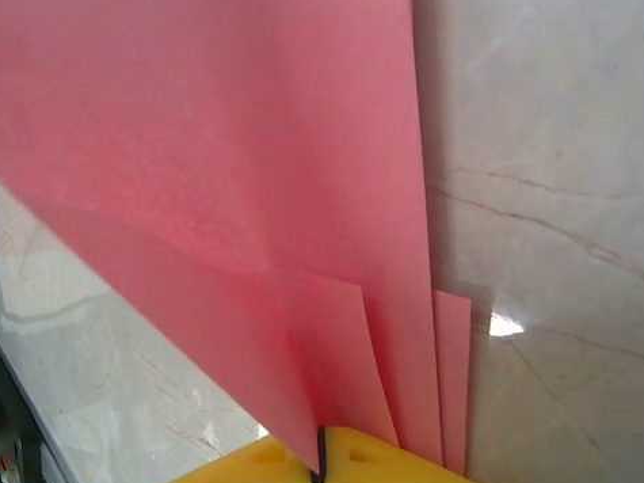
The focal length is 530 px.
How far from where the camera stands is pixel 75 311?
0.206 m

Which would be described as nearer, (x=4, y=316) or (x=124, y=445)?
(x=124, y=445)

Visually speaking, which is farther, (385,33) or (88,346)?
(88,346)

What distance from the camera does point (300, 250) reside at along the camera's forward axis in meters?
0.087

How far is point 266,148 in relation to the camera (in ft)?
0.290

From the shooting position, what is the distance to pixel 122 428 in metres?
0.183

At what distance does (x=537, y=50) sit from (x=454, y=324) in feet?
0.121

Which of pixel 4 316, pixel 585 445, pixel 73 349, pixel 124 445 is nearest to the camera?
pixel 585 445

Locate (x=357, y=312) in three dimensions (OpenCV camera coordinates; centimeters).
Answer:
(0.5, 1.1, 8.2)

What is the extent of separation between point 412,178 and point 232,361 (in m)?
0.039

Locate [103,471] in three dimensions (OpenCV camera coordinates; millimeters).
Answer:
(-86, 91, 205)

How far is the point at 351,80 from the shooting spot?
0.253 feet

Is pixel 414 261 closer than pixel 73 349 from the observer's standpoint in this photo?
Yes

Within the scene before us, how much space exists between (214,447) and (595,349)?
102 millimetres

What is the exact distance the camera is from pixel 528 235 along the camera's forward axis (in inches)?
2.64

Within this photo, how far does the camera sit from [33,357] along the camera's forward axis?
0.267 meters

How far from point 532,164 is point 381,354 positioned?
0.035 m

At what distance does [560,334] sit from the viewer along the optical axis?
0.214 ft

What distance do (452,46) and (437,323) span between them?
38mm

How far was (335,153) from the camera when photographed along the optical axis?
81 millimetres

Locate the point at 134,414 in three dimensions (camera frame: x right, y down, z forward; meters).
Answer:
(-0.062, 0.057, 0.173)

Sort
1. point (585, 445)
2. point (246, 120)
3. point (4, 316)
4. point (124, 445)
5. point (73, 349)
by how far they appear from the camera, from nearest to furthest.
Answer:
point (585, 445) < point (246, 120) < point (124, 445) < point (73, 349) < point (4, 316)
